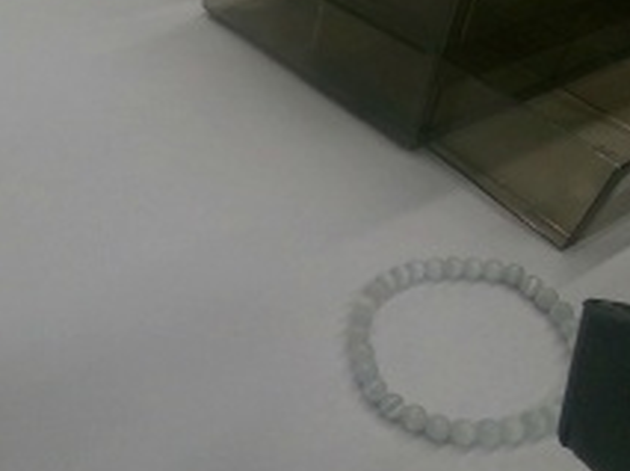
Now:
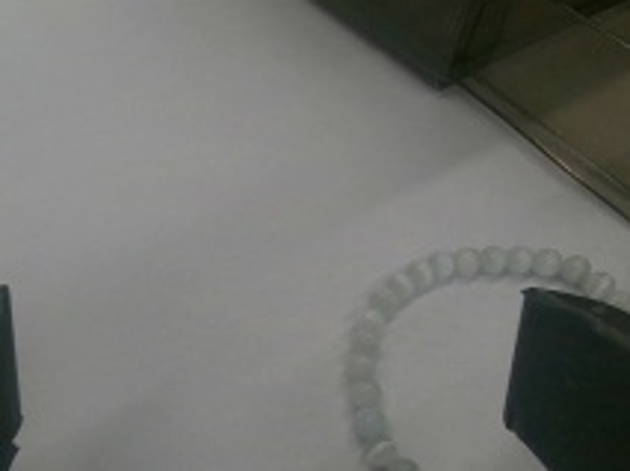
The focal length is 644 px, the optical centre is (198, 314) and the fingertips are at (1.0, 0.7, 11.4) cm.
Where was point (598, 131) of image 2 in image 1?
[530, 181]
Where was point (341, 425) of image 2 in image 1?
[346, 374]
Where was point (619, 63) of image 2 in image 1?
[547, 136]
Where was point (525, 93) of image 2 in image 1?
[475, 154]
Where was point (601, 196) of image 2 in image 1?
[532, 227]
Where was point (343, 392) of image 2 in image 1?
[343, 355]
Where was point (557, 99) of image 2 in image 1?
[500, 159]
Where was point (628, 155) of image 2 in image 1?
[552, 198]
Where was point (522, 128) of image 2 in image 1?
[474, 179]
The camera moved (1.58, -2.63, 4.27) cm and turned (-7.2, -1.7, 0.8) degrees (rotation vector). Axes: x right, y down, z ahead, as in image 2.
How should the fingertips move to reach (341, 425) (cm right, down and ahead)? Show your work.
Same point in image 1: (346, 374)
Lens distortion: small
Corrected for the turn = (346, 374) rotated by (7.2, 1.7, -0.8) degrees = (366, 291)
Shift in y = 291 − 425 = -134 px
Pixels from centre = 291 − 314 = -23 px
Depth = (focal length × move down − pixels from centre × move ahead) ÷ shift = (644 × (-2.63) − (-23) × 4.27) ÷ (-134) = (-1693.72 − (-98.21)) ÷ (-134) = -1595.51 ÷ (-134) = 11.9 cm
Right of the camera = (x − centre x) × depth ÷ focal length = (341 − 198) × 11.9 ÷ 644 = 2.6 cm
Down from the camera = (y − centre y) × depth ÷ focal length = (425 − 314) × 11.9 ÷ 644 = 2.1 cm
From the fingertips = (right, down, depth) − fingertips = (2.6, 2.1, 11.9) − (1.0, 0.7, 11.4) = (1.6, 1.4, 0.5) cm
Between the fingers? maybe
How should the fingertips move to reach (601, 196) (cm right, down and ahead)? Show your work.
Same point in image 1: (532, 227)
Lens distortion: small
Corrected for the turn = (532, 227) rotated by (7.2, 1.7, -0.8) degrees = (564, 136)
Shift in y = 136 − 196 = -60 px
Pixels from centre = 136 − 314 = -178 px
Depth = (focal length × move down − pixels from centre × move ahead) ÷ shift = (644 × (-2.63) − (-178) × 4.27) ÷ (-60) = (-1693.72 − (-760.06)) ÷ (-60) = -933.66 ÷ (-60) = 15.6 cm
Right of the camera = (x − centre x) × depth ÷ focal length = (601 − 198) × 15.6 ÷ 644 = 9.8 cm
Down from the camera = (y − centre y) × depth ÷ focal length = (196 − 314) × 15.6 ÷ 644 = -2.9 cm
From the fingertips = (right, down, depth) − fingertips = (9.8, -2.9, 15.6) − (1.0, 0.7, 11.4) = (8.8, -3.6, 4.2) cm
Between the fingers? no
